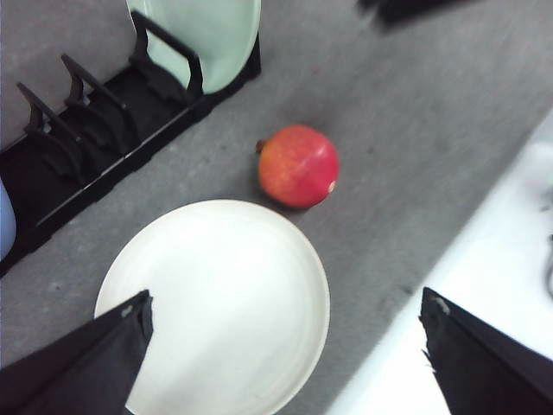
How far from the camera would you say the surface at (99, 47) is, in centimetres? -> About 52.0 centimetres.
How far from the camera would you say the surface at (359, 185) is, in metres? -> About 0.433 metres.
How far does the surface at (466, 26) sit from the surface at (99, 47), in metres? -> About 0.497 metres.
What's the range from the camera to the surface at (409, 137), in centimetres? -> About 46.3 centimetres.
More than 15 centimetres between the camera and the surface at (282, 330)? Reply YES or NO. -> YES.
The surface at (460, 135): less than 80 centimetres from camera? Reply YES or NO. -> YES.
